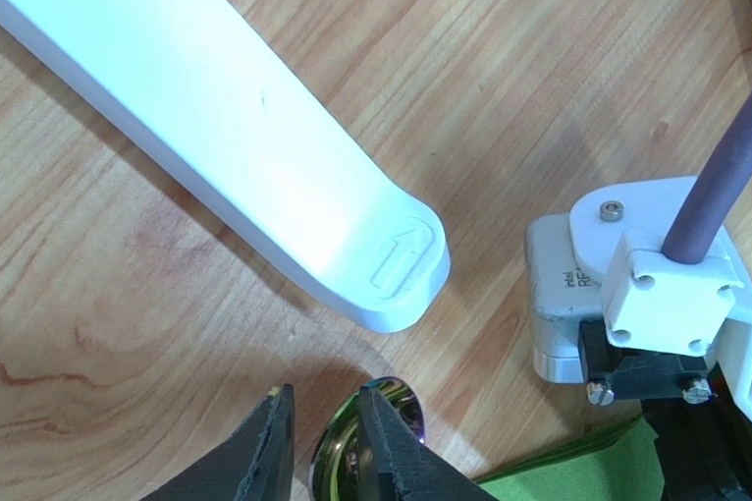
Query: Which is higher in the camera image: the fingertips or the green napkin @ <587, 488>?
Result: The fingertips
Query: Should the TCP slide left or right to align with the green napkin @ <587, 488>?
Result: Right
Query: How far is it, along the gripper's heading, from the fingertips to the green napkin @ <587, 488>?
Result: 0.018 meters
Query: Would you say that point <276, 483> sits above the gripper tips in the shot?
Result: No
